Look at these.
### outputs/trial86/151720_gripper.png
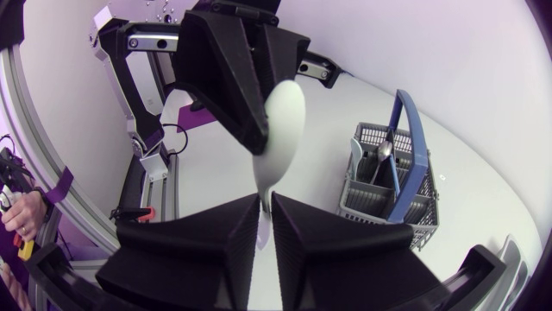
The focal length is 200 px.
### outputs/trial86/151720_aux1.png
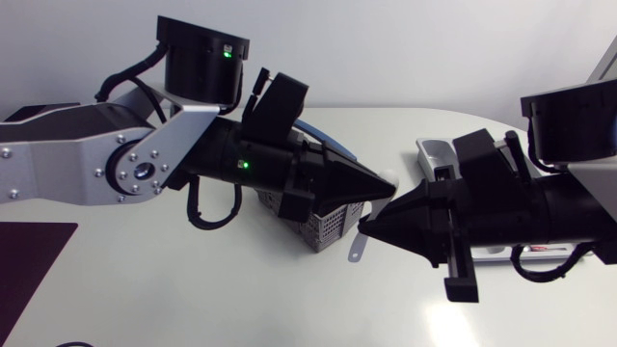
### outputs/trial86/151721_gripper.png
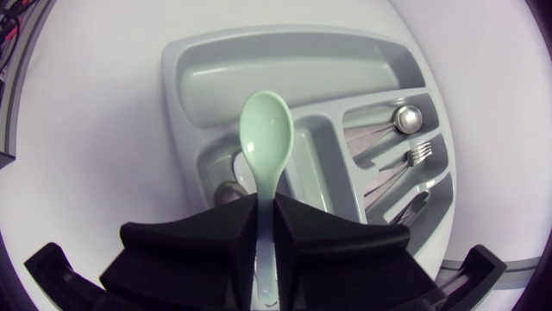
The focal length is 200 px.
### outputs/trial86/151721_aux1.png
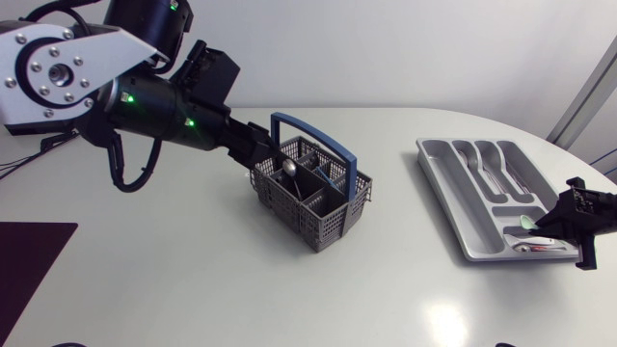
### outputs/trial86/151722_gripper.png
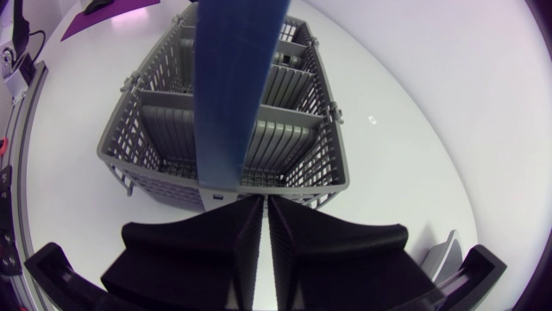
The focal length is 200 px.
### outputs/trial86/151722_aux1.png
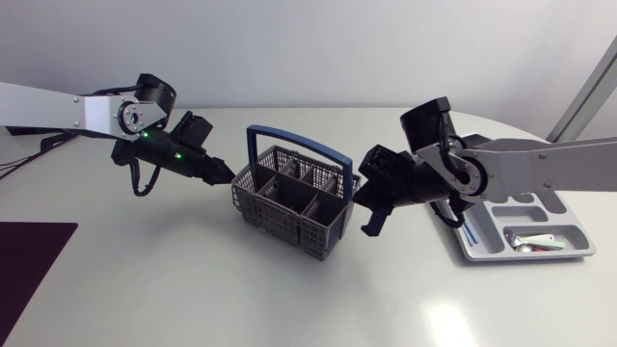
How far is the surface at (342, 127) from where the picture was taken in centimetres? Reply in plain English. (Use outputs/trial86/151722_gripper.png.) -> Maybe 30.2 centimeters.
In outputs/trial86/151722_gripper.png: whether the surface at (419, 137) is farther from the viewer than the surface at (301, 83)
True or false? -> true
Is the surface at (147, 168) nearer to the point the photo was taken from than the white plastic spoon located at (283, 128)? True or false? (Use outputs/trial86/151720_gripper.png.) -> false
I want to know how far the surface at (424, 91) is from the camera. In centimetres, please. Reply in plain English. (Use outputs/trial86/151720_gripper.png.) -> The surface at (424, 91) sits about 56.3 centimeters away.
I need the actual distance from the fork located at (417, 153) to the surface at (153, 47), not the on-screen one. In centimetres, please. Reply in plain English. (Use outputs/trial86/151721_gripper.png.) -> Roughly 37.6 centimeters in a straight line.
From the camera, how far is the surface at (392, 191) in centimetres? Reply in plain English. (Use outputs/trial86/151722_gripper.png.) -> It's roughly 26.6 centimeters from the lens.
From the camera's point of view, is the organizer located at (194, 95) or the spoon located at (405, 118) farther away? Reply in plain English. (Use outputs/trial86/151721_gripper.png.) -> It's the spoon.
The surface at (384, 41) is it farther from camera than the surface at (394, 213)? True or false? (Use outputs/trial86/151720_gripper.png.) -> true
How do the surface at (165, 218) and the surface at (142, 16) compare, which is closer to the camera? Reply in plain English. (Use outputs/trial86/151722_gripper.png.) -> The closer one is the surface at (165, 218).
